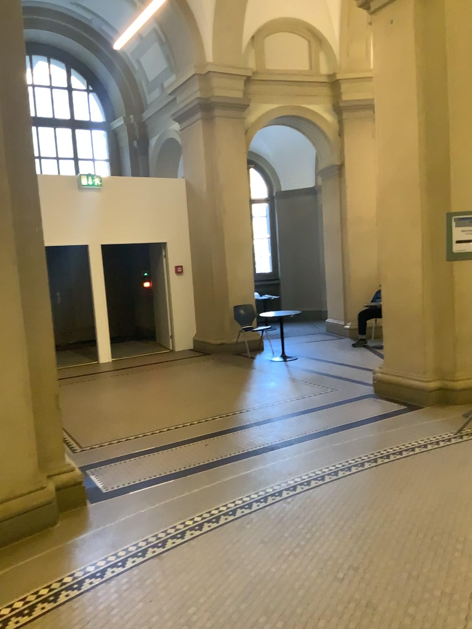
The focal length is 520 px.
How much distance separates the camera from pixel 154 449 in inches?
172

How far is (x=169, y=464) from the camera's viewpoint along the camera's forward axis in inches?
159

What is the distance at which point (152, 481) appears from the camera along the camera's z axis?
12.1 ft

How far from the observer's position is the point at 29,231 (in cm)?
329

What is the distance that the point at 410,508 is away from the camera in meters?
3.11

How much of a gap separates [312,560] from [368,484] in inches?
38.4

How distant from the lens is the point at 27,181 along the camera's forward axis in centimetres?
330

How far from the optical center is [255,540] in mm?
2863

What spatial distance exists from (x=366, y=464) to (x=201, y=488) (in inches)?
47.7

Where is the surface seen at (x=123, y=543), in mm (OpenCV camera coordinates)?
(-628, 1320, 2926)

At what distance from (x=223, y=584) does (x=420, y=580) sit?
0.92 meters

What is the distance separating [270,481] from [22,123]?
2879mm

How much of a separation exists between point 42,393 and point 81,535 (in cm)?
89

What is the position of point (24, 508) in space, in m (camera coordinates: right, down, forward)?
(-1.25, 1.19, 3.10)

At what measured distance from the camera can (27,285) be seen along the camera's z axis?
3193 mm

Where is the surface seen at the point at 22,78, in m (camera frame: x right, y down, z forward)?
(-1.36, -1.46, 3.34)

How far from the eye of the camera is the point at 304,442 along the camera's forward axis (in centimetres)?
434
